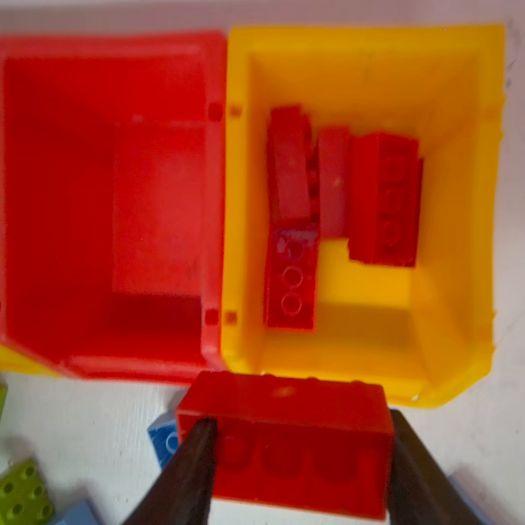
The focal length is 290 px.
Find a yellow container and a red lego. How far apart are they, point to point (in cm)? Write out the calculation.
Yellow container: at (403, 323), depth ≈ 20.5 cm
Red lego: at (383, 212), depth ≈ 15.6 cm
Difference across the image ≈ 7.1 cm
Depth difference = 20.5 − 15.6 = 4.9 cm
Distance = √(difference across the image² + depth difference²) = √(7.1² + 4.9²) = 8.6 cm
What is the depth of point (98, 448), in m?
0.23
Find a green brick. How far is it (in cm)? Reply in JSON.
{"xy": [12, 502], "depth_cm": 21.9}
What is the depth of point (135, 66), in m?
0.14
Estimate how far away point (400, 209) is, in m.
0.16
